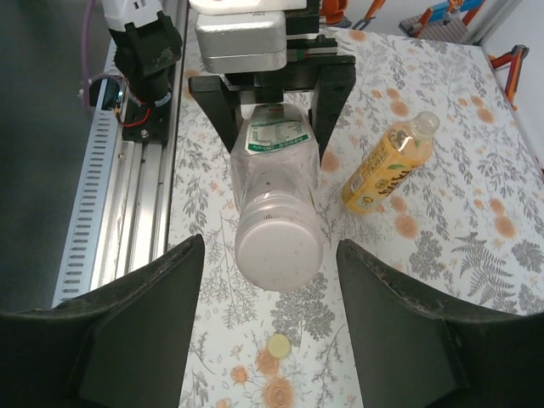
Which appears later when sweeping across the photo from right to left, the bottle @ (x=403, y=149) or the white cap @ (x=278, y=251)?
=> the white cap
Would 'it's to the right of the bottle @ (x=403, y=149)' be a correct hint for locating the small yellow cap @ (x=278, y=346) in this photo?
=> no
Comparing closeness to the camera, which of these claims is a mistake: the white cap @ (x=278, y=251) is nearer or the bottle @ (x=403, y=149) is nearer?
=> the bottle is nearer
If the white cap @ (x=278, y=251) and the bottle @ (x=403, y=149) swapped places, would the white cap @ (x=278, y=251) end up farther from the camera than it is now?
=> yes
